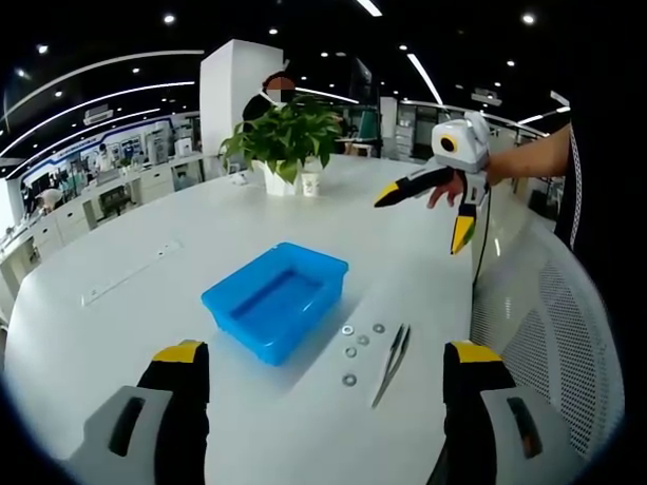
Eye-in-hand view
the camera and the container at 276,297 less than 600 mm apart? Answer yes or no. Answer: Yes.
How far does the camera sit from point 287,275 in mm? Tell me briefly. Answer: Approximately 356 mm.
Distance from point 258,251 to the container at 276,297 in mm? Tell me briefly. Answer: I get 145 mm.
How distant is point 309,278 from point 287,275 in mm? Tell me briefly. Answer: 37 mm
Quick check: how far is point 247,158 from point 188,349 in mm? Tell me briefly. Answer: Approximately 704 mm.
For this image, is point 188,349 less than 200 mm away from the camera? Answer yes or no. Answer: Yes.
